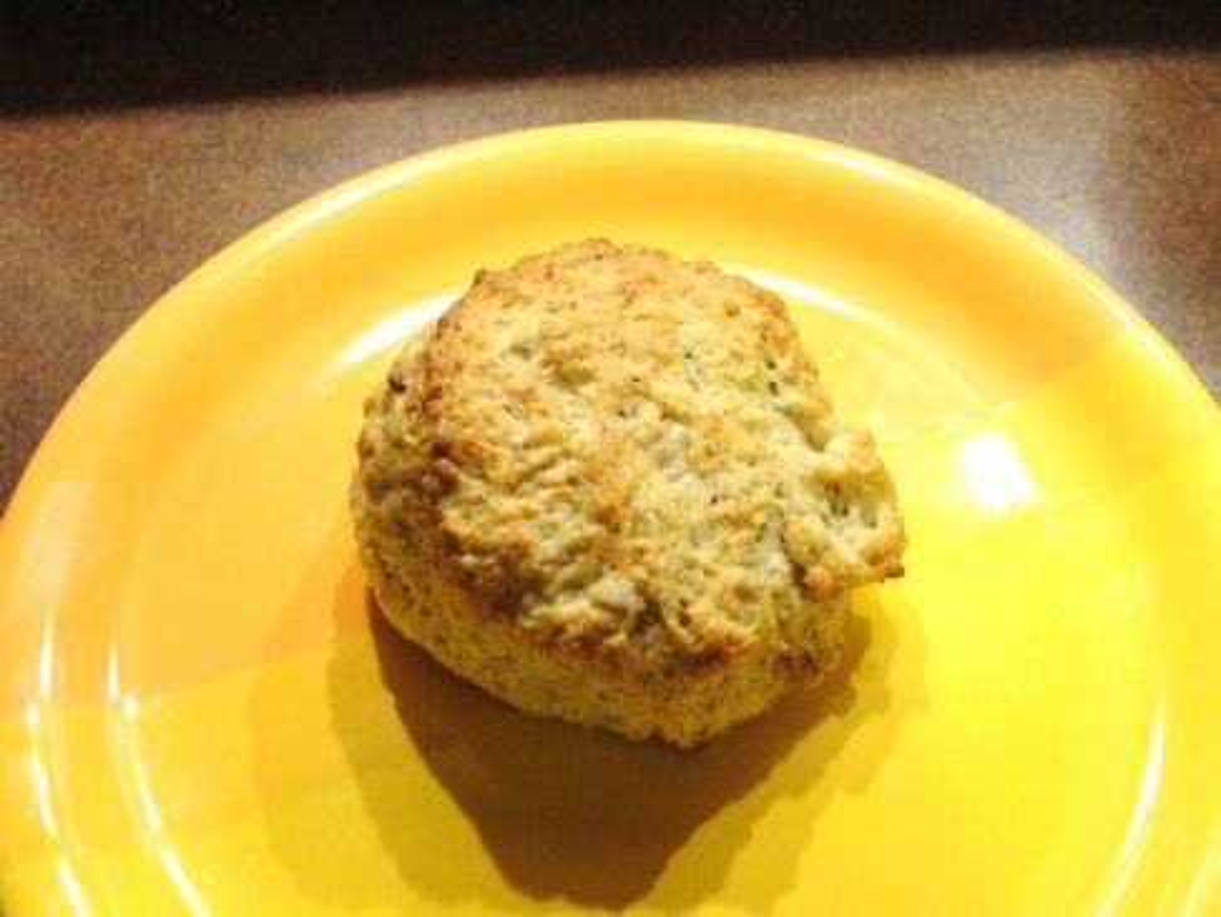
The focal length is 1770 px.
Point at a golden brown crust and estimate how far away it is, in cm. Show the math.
Position in the image: (619, 488)
Opposite edges: (373, 398), (895, 574)
Apparent size = √((895 - 373)² + (574 - 398)²) = 551 px
Physical size ≈ 7.3 cm
Distance from the camera = focal length · physical size / apparent size = 1770 · 7.3 / 551 = 23.5 cm
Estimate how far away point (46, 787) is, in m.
0.241
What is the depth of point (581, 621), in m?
0.226
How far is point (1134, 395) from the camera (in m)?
0.271
